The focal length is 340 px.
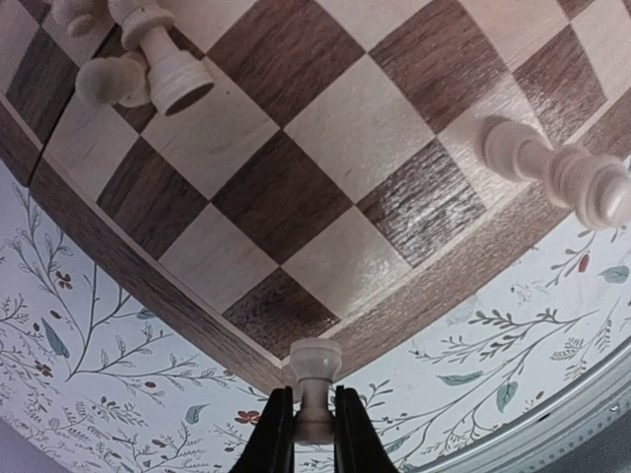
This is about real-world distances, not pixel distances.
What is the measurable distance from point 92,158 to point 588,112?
0.162 m

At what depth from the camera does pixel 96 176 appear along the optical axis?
93 millimetres

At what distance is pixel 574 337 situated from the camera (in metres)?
0.151

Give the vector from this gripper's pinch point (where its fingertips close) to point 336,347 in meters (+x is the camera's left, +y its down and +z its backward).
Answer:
(-0.007, -0.017, -0.003)

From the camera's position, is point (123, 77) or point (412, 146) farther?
point (412, 146)

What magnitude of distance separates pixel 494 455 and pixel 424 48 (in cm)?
28.8

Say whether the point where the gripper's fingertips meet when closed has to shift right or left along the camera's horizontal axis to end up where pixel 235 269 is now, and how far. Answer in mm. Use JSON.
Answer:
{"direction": "left", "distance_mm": 26}

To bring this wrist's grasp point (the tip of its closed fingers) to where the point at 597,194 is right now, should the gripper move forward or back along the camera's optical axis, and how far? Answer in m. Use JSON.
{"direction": "back", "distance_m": 0.048}

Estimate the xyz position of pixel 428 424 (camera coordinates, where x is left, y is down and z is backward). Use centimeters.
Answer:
(-7.3, 12.1, -18.0)

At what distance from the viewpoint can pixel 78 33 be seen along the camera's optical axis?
6.7cm

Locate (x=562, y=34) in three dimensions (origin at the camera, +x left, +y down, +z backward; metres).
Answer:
(-0.076, -0.060, -0.070)

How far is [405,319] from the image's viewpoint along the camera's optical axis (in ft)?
0.374

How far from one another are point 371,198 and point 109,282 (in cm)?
12.9

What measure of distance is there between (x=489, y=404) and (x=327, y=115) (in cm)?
19.7

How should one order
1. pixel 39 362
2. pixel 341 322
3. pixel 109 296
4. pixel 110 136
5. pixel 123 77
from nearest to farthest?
pixel 123 77 < pixel 110 136 < pixel 341 322 < pixel 109 296 < pixel 39 362

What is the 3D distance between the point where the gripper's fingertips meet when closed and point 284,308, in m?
0.033

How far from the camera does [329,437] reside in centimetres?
6.7

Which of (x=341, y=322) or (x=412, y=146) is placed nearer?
(x=412, y=146)

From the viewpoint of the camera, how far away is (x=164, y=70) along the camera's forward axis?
0.068 meters

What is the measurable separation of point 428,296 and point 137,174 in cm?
10.3

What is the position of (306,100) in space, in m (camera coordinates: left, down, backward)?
(0.002, -0.035, -0.084)

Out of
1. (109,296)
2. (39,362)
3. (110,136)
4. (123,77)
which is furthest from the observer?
(39,362)

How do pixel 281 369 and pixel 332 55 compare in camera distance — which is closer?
pixel 332 55

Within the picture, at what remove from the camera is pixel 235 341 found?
0.120 m

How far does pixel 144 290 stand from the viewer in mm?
111

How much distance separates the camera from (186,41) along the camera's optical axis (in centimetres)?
7.7

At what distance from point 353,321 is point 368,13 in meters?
0.097
